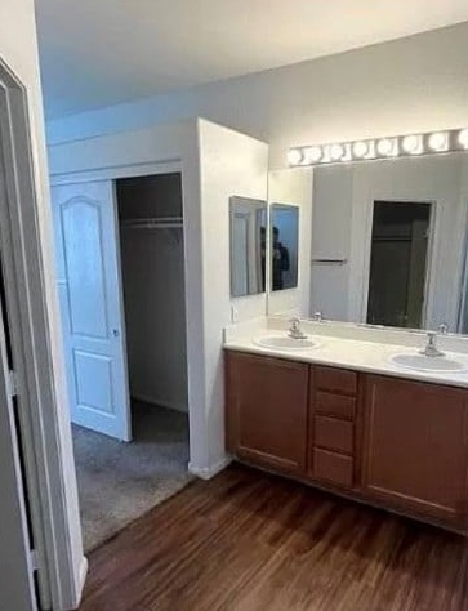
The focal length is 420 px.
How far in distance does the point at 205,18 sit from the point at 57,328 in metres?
1.84

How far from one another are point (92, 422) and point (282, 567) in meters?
2.05

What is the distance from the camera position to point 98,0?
216 centimetres

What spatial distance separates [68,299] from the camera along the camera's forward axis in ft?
11.1

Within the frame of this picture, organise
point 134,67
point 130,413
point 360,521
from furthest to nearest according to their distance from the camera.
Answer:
point 130,413 > point 134,67 > point 360,521

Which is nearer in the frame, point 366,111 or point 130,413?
point 366,111

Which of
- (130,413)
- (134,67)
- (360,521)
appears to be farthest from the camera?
(130,413)

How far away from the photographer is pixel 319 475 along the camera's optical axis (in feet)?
8.36

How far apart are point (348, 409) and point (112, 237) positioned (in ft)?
6.49

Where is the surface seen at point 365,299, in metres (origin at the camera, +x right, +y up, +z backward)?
(0.92, 0.04, -2.83)

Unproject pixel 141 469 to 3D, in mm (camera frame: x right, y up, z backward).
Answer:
(-628, -1131, -2916)

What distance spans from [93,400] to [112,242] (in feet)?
4.29

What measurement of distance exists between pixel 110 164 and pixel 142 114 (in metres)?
1.20

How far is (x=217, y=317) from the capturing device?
275cm

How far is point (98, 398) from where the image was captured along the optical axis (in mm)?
3403

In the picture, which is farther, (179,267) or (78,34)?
(179,267)

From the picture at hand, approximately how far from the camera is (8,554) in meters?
1.73

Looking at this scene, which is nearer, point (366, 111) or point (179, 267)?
point (366, 111)

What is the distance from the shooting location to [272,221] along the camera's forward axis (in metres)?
3.10

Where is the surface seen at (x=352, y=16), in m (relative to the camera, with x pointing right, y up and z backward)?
(0.65, 1.57, -2.21)

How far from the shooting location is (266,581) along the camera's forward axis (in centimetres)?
195

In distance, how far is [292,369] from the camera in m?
2.56

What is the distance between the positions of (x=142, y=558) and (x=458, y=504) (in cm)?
164
